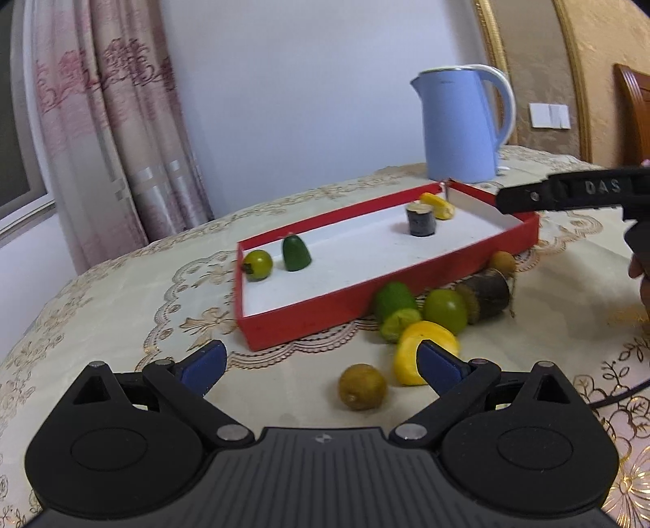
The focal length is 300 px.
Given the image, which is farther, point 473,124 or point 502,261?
point 473,124

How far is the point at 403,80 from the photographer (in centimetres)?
103.8

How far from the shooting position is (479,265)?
0.26 meters

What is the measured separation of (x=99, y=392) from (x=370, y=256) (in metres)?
0.30

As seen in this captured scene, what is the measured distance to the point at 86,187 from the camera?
68.3cm

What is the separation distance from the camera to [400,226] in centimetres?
39.4

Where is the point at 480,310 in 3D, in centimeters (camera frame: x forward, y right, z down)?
(19.9, 11.5, 3.0)

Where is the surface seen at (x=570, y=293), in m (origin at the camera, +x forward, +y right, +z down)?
(0.202, 0.219, 0.021)

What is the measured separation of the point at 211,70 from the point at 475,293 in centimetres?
139.5

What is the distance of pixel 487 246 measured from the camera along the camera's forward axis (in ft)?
0.82

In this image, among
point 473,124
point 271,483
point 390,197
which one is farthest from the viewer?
point 473,124

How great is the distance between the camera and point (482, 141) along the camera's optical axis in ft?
1.61

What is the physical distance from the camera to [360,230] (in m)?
0.41

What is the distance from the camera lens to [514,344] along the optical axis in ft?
0.59

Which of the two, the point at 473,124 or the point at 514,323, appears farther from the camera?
the point at 473,124

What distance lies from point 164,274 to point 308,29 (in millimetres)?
1160

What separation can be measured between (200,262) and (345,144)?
95.8cm

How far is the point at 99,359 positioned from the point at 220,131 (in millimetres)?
1204

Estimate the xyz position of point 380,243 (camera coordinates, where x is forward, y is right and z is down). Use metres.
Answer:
(0.366, 0.070, -0.033)

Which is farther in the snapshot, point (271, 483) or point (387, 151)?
point (387, 151)

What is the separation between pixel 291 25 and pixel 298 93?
1.077 ft

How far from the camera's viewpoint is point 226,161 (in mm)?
1276

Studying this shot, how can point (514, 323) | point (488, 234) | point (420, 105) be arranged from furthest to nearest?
point (420, 105) → point (488, 234) → point (514, 323)
